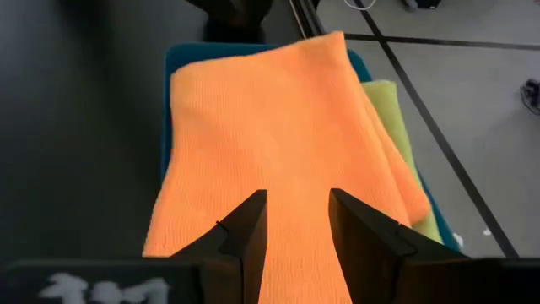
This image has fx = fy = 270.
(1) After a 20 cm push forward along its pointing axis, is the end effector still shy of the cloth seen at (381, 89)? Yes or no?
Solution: No.
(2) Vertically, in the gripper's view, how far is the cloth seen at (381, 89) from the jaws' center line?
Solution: 2.5 cm up.
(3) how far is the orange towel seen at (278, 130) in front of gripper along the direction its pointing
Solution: Roughly 8.8 cm.
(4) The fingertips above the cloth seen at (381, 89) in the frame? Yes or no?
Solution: No.
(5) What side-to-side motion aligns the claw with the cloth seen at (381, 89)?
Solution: 7.9 cm right.
